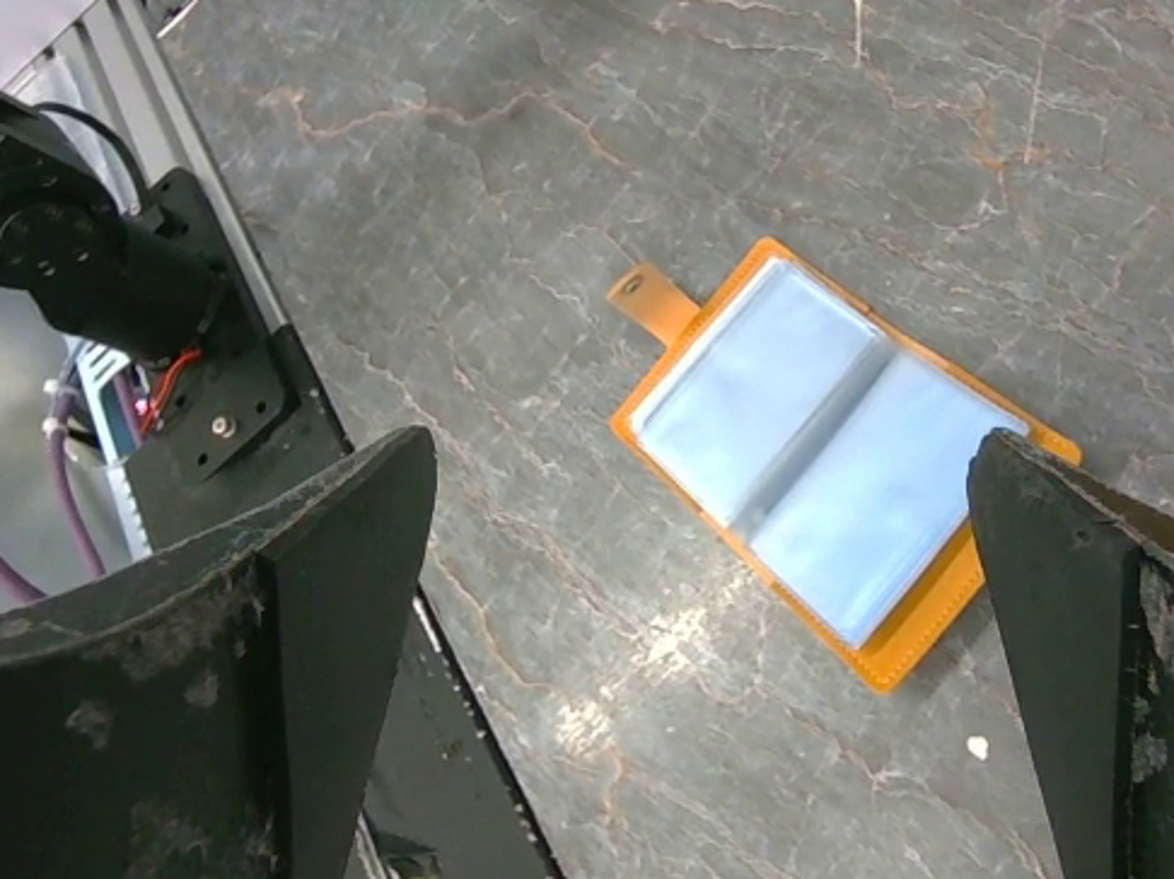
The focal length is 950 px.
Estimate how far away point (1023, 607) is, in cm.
12.6
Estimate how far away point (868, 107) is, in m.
0.405
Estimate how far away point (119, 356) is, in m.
0.531
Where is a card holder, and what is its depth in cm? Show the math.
Position in the image: (808, 431)
Opposite edges: (723, 533), (884, 322)
Size in the image = sqrt((884 - 723)**2 + (533 - 322)**2) = 265 px
True size ~ 10.0 cm
Depth = focal length * true size / size in the image = 950 * 10.0 / 265 = 35.8 cm
